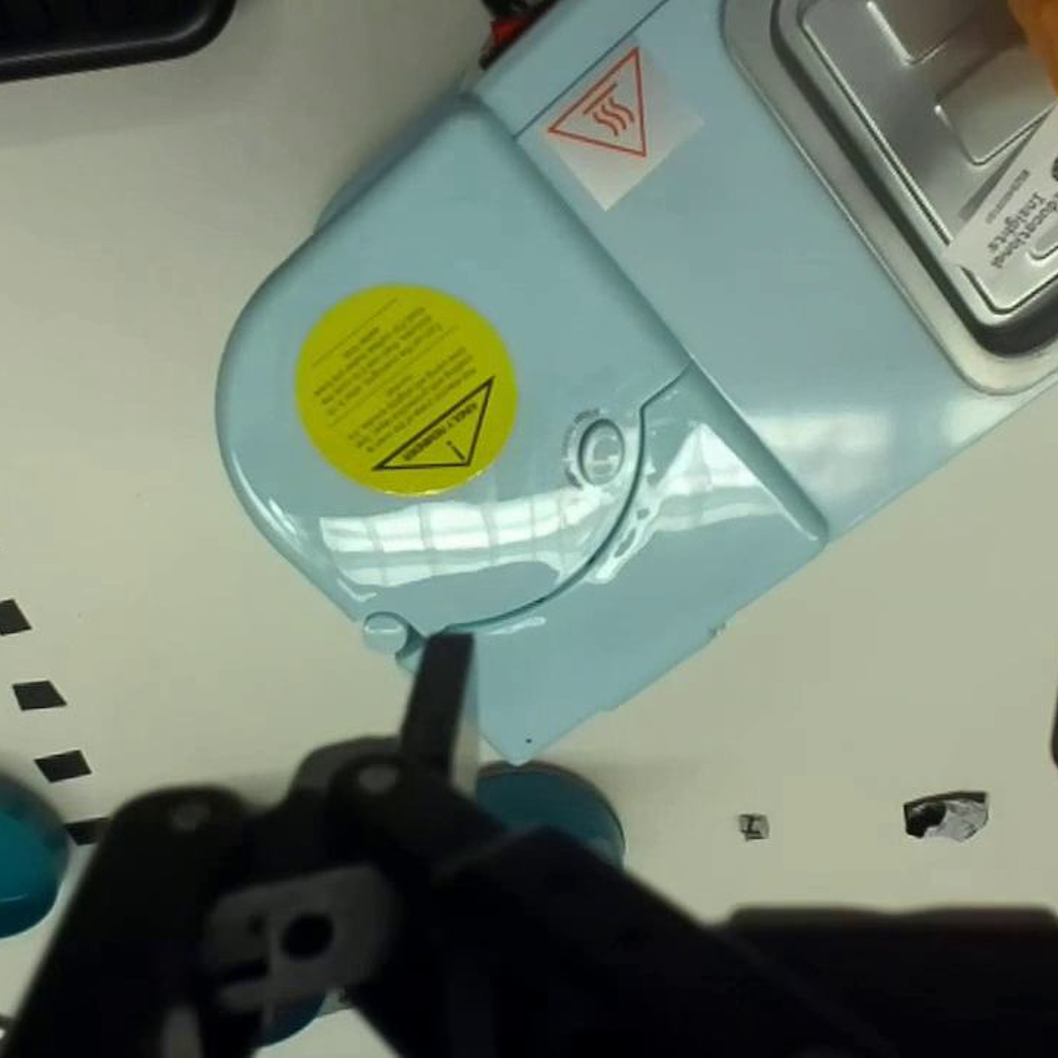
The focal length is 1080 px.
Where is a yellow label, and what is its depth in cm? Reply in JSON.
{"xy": [407, 376], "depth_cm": 32.0}
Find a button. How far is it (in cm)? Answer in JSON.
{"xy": [603, 443], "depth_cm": 33.1}
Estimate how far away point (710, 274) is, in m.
0.314
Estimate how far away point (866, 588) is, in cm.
54.9
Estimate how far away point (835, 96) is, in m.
0.295
